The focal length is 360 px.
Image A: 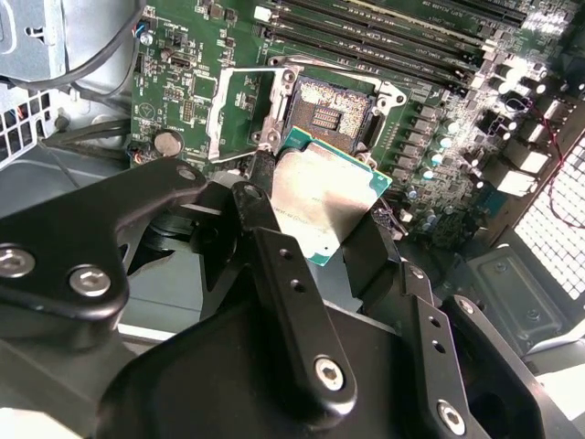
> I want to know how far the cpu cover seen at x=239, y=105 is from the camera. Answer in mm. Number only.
270
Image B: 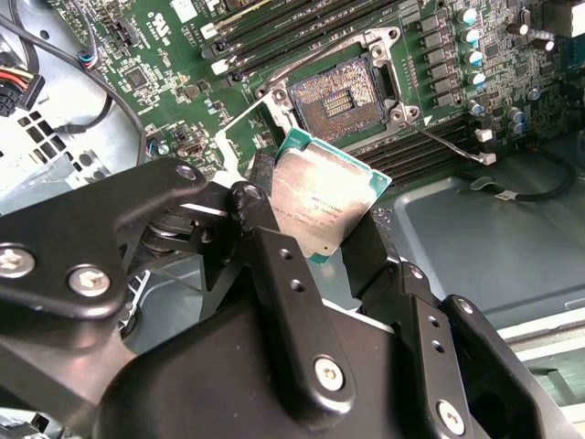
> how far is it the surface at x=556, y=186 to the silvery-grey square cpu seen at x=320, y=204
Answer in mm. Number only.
189
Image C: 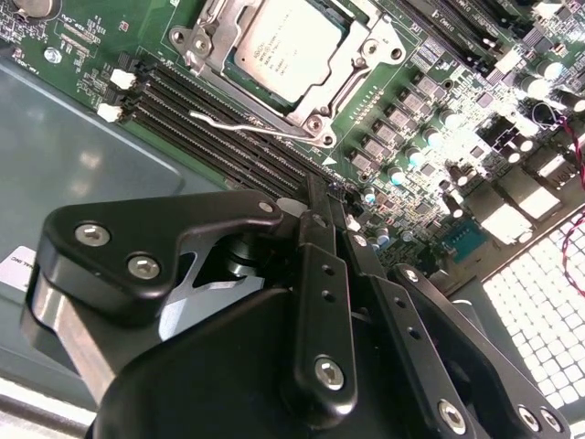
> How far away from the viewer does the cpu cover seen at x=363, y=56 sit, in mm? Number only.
177
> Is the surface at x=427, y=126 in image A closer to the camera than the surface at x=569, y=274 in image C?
No
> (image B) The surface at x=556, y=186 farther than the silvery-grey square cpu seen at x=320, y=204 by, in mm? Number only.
92
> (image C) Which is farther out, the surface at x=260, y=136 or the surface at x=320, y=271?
surface at x=260, y=136
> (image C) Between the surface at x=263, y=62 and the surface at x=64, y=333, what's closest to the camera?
surface at x=64, y=333
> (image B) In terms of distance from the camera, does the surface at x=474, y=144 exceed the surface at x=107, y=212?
Yes
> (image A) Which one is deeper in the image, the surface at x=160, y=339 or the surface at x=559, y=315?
surface at x=559, y=315
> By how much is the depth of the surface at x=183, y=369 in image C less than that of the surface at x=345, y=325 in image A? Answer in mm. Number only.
26
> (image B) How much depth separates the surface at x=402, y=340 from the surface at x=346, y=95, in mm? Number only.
162
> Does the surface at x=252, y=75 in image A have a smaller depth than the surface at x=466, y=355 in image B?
No
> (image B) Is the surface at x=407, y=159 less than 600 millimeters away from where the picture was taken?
Yes
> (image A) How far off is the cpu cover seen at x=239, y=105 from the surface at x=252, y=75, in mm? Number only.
25
